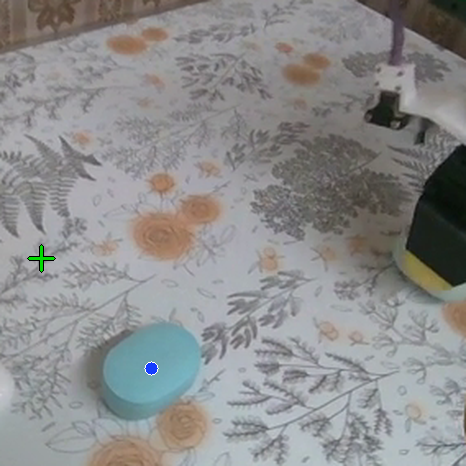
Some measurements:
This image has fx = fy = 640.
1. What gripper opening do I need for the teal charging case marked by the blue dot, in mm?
About 43 millimeters
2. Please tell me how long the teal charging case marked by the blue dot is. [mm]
About 63 millimeters
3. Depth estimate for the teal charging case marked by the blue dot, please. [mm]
About 348 millimeters
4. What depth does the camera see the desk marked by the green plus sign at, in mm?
About 429 millimeters
